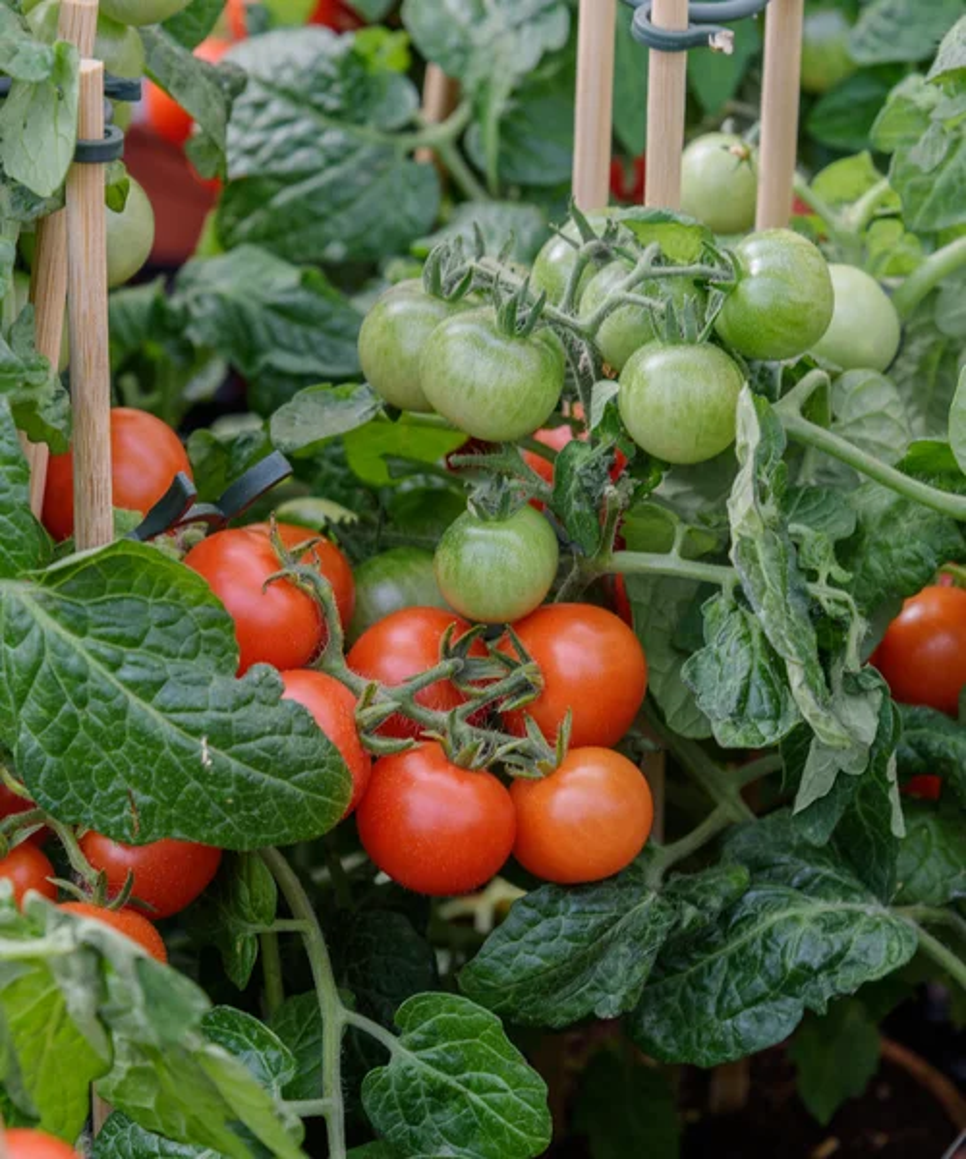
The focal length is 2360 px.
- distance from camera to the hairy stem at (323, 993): 643 mm.
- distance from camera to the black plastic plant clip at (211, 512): 663 mm.
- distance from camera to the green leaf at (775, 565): 610 mm.
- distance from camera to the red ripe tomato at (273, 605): 636 mm.
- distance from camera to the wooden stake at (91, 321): 618 mm.
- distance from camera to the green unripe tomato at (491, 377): 621 mm.
